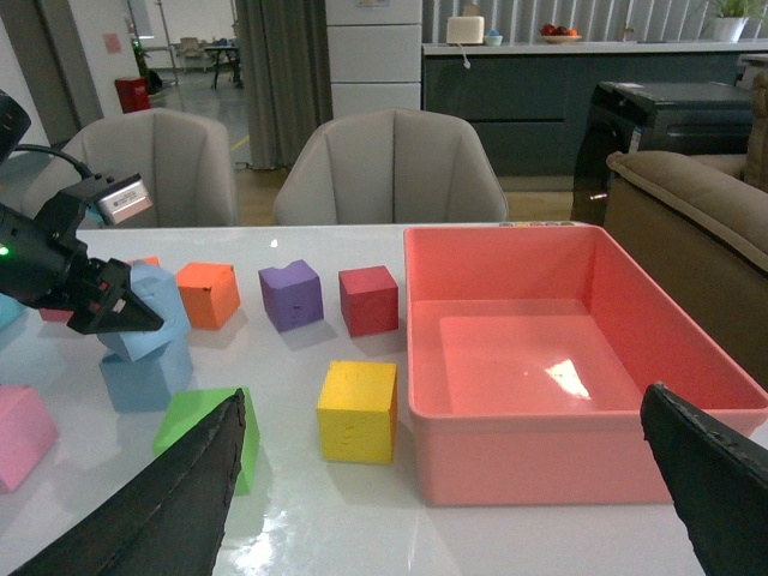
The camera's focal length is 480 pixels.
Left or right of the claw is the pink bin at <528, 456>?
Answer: Right.
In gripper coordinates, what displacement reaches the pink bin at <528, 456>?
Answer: Right 3.6 inches, then down 7.7 inches, then forward 6.2 inches.
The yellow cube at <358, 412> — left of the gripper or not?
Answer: Yes.
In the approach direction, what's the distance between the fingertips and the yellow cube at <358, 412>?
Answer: 8.0 inches.
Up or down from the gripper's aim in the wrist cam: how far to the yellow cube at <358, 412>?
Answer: Down 7.9 inches.
